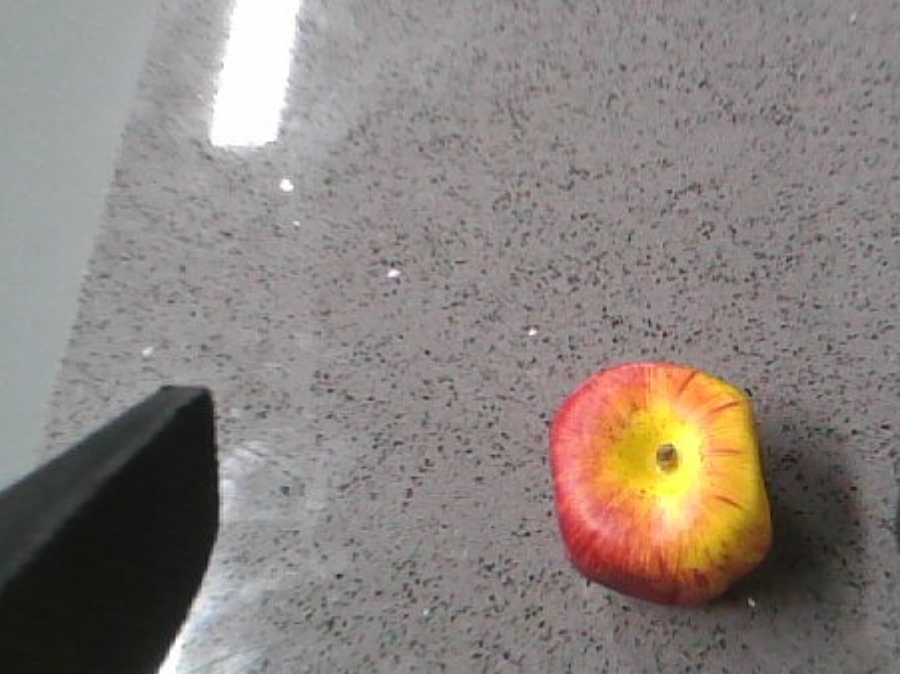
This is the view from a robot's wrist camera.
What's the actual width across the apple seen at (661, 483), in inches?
approximately 2.4 in
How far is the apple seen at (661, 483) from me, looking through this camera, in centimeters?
approximately 28.5 cm
